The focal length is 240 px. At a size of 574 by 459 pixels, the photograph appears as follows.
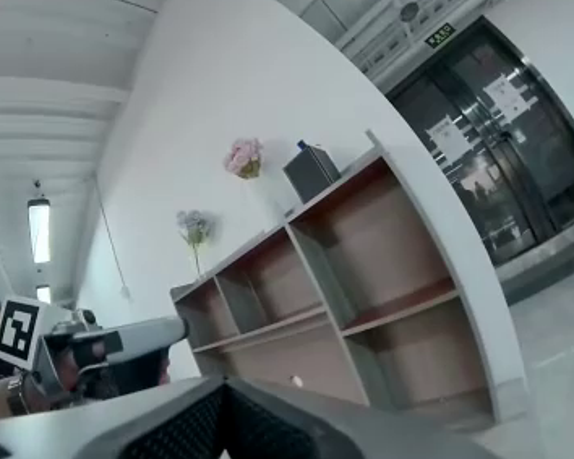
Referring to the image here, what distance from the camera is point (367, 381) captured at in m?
0.49

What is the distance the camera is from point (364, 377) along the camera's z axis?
490mm

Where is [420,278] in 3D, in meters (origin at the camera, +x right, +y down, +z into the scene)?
(0.299, 0.100, 0.530)

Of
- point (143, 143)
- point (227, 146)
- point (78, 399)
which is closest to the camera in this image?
point (78, 399)

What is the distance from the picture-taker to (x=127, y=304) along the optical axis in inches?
59.41

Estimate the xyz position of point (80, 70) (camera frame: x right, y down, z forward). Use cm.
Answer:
(-122.3, -107.9, 108.1)

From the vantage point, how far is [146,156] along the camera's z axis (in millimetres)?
1213

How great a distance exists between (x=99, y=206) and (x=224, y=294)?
1.85 m

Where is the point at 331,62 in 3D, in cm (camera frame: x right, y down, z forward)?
(13.9, -45.7, 63.5)

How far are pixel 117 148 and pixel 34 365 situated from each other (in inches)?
72.53

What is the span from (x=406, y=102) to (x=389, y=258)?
314.0 centimetres

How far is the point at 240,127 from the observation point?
821mm

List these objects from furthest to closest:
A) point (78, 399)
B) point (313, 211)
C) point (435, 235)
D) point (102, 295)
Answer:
point (102, 295), point (313, 211), point (435, 235), point (78, 399)

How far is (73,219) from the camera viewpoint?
2159mm

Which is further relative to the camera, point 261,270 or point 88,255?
point 88,255

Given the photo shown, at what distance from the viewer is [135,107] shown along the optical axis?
129.7 centimetres

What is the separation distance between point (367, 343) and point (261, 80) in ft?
2.72

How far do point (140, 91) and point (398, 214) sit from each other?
5.106 feet

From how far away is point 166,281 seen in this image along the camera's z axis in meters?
1.16

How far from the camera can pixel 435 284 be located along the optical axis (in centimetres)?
50.1

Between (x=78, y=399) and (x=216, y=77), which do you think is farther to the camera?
(x=216, y=77)

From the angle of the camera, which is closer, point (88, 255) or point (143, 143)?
point (143, 143)

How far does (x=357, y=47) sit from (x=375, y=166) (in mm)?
2311
